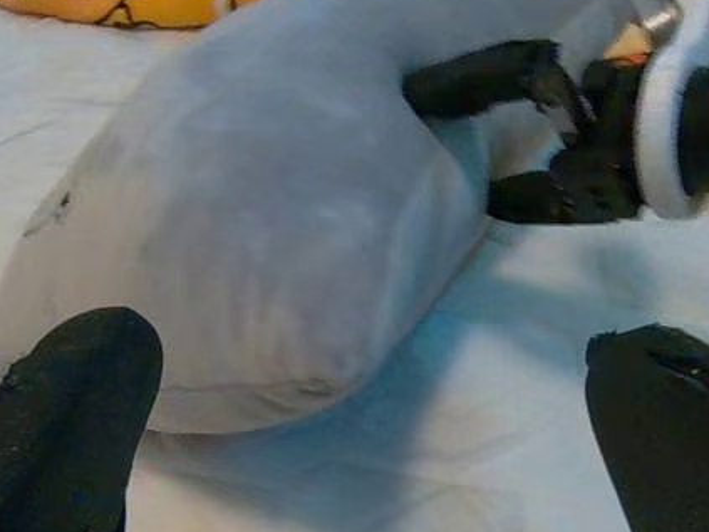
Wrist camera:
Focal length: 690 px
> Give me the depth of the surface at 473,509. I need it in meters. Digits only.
0.302
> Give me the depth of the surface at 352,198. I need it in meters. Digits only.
0.237
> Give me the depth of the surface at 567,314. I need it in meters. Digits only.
0.388
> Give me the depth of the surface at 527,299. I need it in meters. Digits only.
0.397
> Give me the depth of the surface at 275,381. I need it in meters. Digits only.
0.216
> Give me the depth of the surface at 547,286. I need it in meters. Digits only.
0.405
